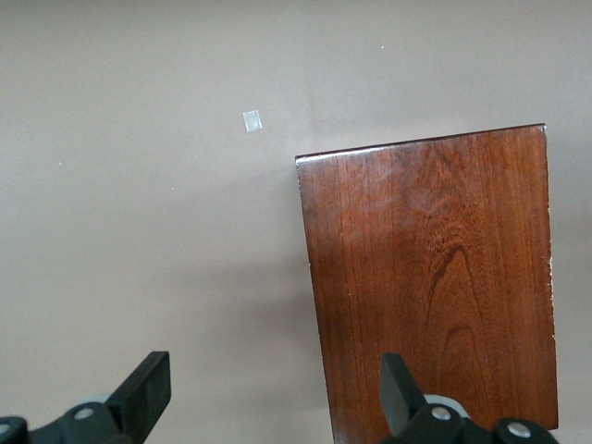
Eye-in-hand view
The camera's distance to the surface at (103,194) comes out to 569 millimeters.
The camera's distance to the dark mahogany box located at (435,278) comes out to 378 millimeters.
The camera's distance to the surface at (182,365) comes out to 607 millimeters.
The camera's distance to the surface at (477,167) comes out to 363 millimeters.
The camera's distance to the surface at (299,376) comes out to 612 millimeters.
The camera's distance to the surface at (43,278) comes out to 586 millimeters.
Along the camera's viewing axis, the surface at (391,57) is 547 millimeters out.
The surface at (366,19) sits 540 millimeters from the camera.
